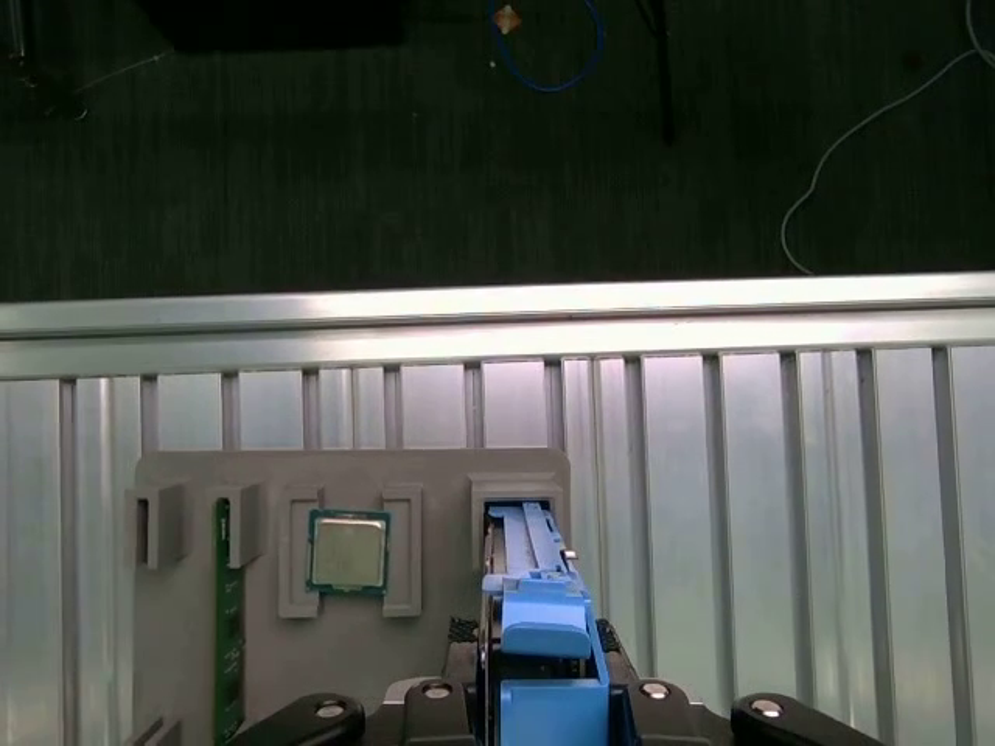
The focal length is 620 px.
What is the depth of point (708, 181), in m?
1.155
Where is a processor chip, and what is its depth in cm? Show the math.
Pixel: (347, 563)
Edge pixels: (347, 592), (349, 511)
Size in the image = sqrt((349 - 347)^2 + (592 - 511)^2) = 81 px
True size ≈ 3.6 cm
Distance = focal length * true size / size in the image = 620 * 3.6 / 81 = 27.6 cm
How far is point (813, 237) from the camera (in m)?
1.161
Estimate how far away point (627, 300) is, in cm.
30.8
